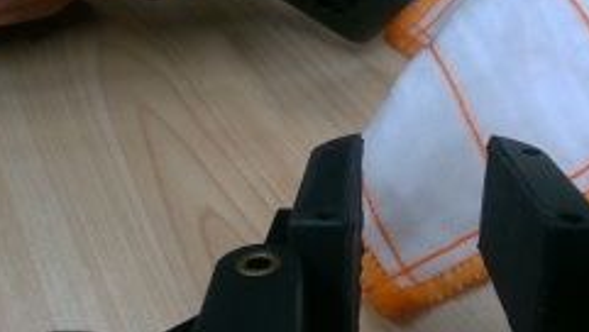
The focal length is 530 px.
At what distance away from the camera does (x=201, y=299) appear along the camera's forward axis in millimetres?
147

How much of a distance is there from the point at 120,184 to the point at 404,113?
0.295 feet

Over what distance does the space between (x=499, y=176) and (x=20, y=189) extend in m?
0.148

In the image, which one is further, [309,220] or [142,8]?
[142,8]

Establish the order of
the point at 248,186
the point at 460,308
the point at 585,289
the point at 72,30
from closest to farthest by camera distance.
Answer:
the point at 585,289 → the point at 460,308 → the point at 248,186 → the point at 72,30

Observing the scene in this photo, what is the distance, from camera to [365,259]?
142 millimetres

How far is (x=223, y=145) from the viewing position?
0.176m

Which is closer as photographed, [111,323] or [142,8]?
[111,323]

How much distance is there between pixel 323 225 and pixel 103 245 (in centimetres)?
10.6

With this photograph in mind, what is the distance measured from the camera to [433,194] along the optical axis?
0.139 m

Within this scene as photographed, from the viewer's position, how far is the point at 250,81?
0.191 metres

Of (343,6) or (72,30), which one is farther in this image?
(72,30)

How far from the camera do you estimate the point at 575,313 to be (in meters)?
0.072

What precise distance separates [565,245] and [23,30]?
8.63 inches

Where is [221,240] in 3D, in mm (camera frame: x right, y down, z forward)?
(-20, 21, 156)

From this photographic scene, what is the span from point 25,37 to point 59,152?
0.065m

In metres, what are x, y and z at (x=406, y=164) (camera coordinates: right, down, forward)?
(0.030, 0.000, 0.140)

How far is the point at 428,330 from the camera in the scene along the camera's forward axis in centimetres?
13.2

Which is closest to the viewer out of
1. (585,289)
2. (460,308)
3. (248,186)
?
(585,289)

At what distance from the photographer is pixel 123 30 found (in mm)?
216

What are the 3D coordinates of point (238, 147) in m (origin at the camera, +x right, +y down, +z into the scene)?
(-0.017, -0.006, 0.175)

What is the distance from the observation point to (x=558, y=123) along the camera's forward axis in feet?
0.451

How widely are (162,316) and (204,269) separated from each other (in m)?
0.016
